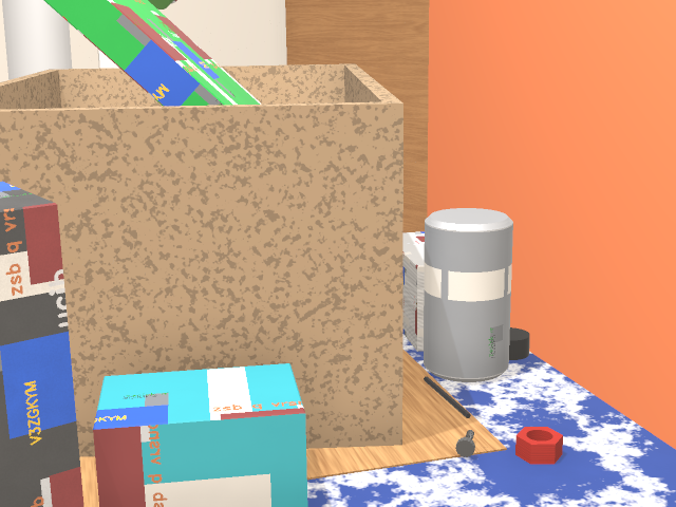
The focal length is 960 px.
Q1. Tell me the distance from the camera to the nut at 539,445. Tell me briefly.
A1. 60 centimeters or so.

Q2. The can at 467,294 from the box at 202,438, distance? Tell me briefly.
A2. It's about 26 centimeters.

Q3. Distance of the can at 467,294 from the lens? Tell me briefly.
A3. 71 centimeters, roughly.

